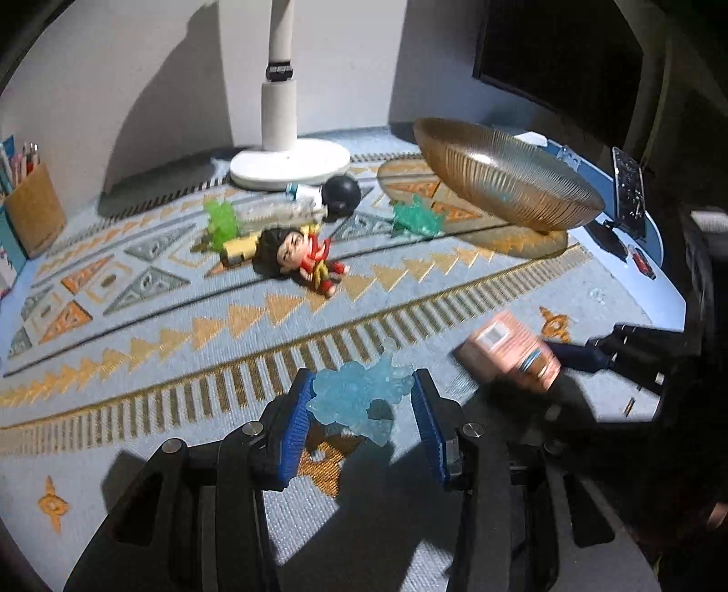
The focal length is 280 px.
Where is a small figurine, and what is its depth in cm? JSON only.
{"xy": [294, 249], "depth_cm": 17.7}
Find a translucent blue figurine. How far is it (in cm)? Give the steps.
Pixel: (345, 391)
Edge pixels: (332, 370), (400, 401)
Span in the image = √((400 − 332)² + (401 − 370)²) = 75 px
Actual span ≈ 3.1 cm
Depth = focal length × actual span ÷ span in the image = 280 × 3.1 ÷ 75 = 11.6 cm
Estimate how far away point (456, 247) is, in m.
0.237
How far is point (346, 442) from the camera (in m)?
0.124
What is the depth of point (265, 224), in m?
0.208
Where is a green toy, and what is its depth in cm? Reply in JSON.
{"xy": [223, 229], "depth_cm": 19.7}
